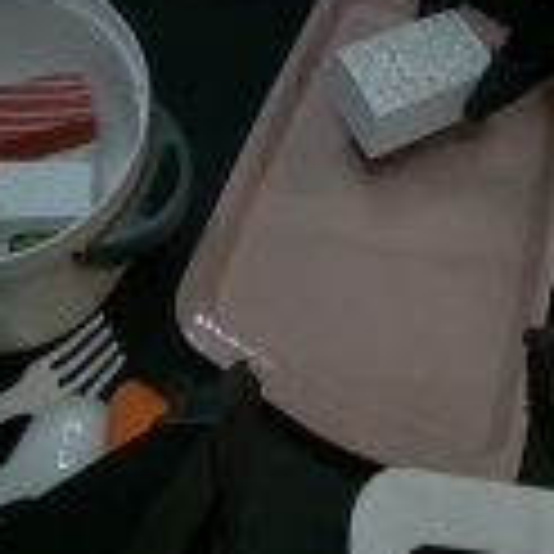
**what depth is point 416,380 at
A) 549 mm
B) 319 mm
C) 186 mm**
B

**Need to know how much deeper point 340,466 is than point 524,511.
A) 32 mm
B) 47 mm**
B

**what depth is point 236,286 at
A) 333 mm
B) 476 mm**
A

**How far off is point 416,380 from point 236,286?
A) 13 mm
B) 89 mm
C) 25 mm
D) 47 mm**
B

**What's the as-the-crow-flies distance from point 524,511 to point 340,466?
A) 79 mm
B) 129 mm**
A

